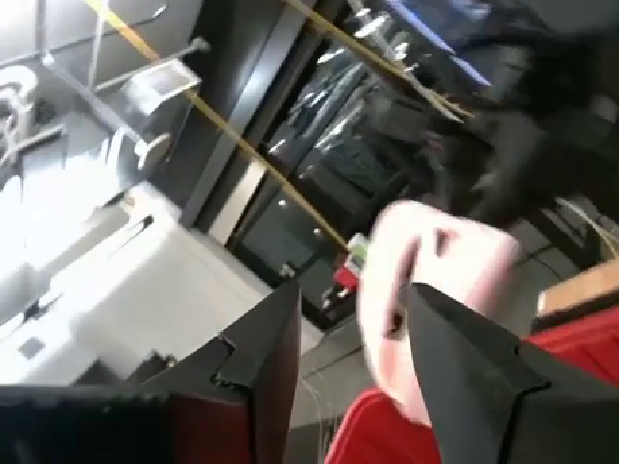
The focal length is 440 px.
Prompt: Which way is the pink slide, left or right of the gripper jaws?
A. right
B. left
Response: A. right

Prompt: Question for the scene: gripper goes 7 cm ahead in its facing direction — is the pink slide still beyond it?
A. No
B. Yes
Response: B. Yes

